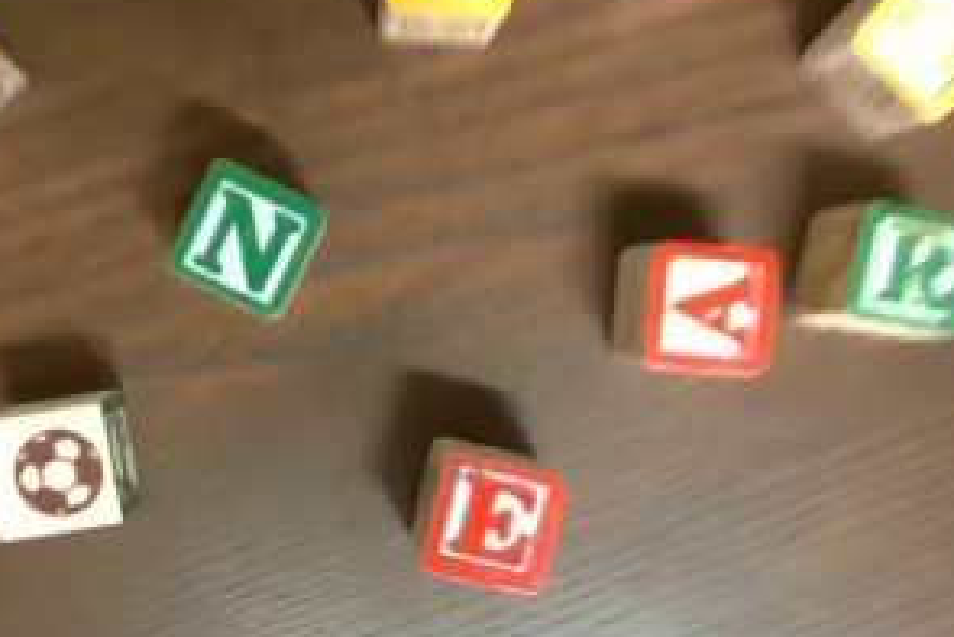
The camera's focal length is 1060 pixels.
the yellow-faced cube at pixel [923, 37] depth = 25 cm
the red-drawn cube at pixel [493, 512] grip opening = 3 cm
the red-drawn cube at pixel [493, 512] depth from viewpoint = 25 cm
